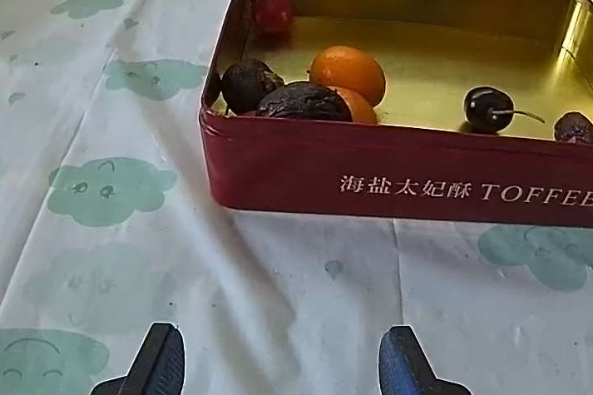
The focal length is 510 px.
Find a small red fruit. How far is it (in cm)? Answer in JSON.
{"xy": [274, 10], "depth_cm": 31.5}
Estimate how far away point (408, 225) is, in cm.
22.4
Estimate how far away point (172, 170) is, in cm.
24.7
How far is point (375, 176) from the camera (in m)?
0.209
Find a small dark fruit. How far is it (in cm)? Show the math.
Position in the image: (297, 100)
Edge pixels: (264, 98), (345, 102)
Size in pixels = √((345 - 264)² + (102 - 98)²) = 81 px
Physical size ≈ 3.2 cm
Distance from the camera = focal length × physical size / size in pixels = 510 × 3.2 / 81 = 20.1 cm
